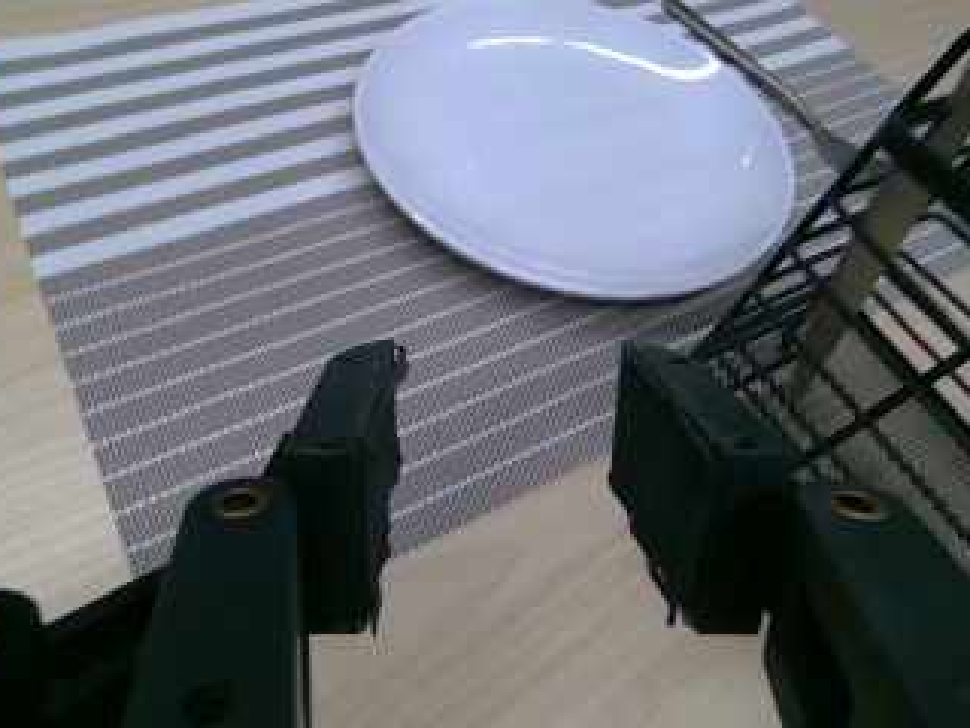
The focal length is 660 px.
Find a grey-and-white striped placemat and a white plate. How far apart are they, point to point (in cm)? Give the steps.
Grey-and-white striped placemat: at (228, 259), depth: about 25.6 cm
White plate: at (574, 144), depth: about 30.9 cm
Offset in the image plane: about 15.7 cm
Depth offset = 30.9 - 25.6 = 5.3 cm
Total distance = sqrt(offset in the image plane^2 + depth offset^2) = sqrt(15.7^2 + 5.3^2) = 16.6 cm
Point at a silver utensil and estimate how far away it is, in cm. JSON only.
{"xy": [759, 77], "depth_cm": 35.8}
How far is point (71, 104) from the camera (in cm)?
29.3
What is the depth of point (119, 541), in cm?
19.7
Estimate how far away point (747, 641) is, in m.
0.203
